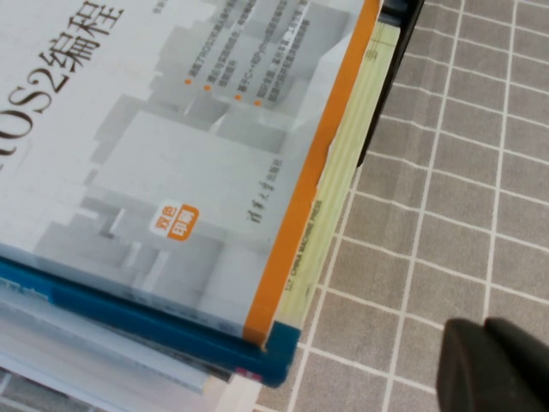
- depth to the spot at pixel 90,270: 172 millimetres
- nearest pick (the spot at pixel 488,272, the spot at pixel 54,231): the spot at pixel 54,231
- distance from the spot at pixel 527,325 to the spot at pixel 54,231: 276 millimetres
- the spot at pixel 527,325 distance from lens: 319 millimetres
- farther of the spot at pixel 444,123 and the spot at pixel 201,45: the spot at pixel 444,123
